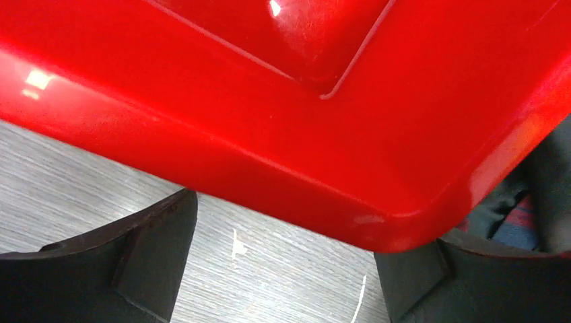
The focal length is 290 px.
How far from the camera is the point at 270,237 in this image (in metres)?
0.18

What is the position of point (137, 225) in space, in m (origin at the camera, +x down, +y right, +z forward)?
(0.019, -0.046, 0.091)

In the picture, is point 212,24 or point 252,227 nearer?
point 212,24

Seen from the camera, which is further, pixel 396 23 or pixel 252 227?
pixel 252 227

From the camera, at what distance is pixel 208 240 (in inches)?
6.68

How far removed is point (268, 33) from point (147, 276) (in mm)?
103

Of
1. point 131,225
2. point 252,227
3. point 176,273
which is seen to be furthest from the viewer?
point 252,227

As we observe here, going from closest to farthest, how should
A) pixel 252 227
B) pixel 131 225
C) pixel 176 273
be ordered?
pixel 131 225 → pixel 176 273 → pixel 252 227

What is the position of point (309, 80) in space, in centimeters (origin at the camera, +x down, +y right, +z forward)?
(-3.8, 1.1, 13.3)

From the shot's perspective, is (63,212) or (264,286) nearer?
(63,212)

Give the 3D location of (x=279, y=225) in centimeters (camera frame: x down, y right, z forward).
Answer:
(3.7, -0.4, 17.3)

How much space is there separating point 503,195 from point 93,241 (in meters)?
0.22

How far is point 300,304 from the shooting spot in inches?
8.38

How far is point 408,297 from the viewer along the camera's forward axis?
0.10m

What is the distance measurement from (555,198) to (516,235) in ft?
0.13

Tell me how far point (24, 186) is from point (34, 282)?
0.374 ft

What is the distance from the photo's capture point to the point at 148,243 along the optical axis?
0.312 feet

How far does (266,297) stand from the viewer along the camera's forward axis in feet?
0.67

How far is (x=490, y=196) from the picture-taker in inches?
7.12

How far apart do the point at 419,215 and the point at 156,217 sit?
3.32 inches

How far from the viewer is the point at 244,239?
0.17 m

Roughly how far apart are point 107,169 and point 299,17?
112mm

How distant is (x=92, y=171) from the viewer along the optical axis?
138mm
